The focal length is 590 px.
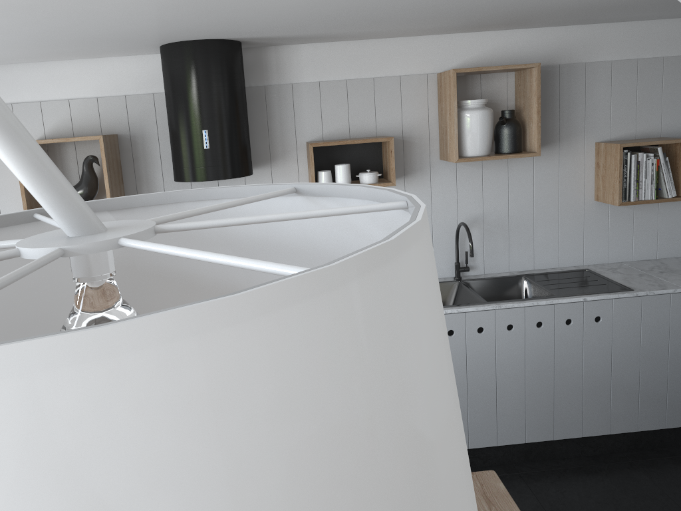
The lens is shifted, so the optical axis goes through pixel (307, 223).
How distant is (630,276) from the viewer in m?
3.27

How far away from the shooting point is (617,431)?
3.12m

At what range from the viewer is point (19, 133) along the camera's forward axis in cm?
30

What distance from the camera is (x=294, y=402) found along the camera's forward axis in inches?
7.8

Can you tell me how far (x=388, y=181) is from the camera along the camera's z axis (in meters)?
3.19

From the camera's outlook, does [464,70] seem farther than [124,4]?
Yes

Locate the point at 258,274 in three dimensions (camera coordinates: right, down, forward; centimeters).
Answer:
(-4, 5, 55)

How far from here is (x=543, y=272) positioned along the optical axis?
11.4ft

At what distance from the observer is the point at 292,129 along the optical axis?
3311 mm

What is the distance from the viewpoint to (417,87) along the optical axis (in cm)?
331

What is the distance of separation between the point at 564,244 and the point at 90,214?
3.60 m

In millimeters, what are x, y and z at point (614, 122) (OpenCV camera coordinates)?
(1786, -588, 3417)

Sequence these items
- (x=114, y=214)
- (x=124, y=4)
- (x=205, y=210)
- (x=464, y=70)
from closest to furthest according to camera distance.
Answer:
(x=205, y=210) → (x=114, y=214) → (x=124, y=4) → (x=464, y=70)

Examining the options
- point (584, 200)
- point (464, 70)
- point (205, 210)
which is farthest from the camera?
point (584, 200)

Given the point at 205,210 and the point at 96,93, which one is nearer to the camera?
the point at 205,210

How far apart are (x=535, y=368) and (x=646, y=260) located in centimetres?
116

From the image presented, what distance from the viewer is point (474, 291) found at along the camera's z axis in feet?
11.2

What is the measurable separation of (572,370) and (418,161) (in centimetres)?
138

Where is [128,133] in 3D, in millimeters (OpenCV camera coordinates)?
(-992, -502, 3259)

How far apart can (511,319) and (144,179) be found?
2107 millimetres

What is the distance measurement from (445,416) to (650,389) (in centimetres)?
340

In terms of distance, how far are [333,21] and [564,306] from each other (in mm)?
1813

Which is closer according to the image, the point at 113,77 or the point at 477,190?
the point at 113,77
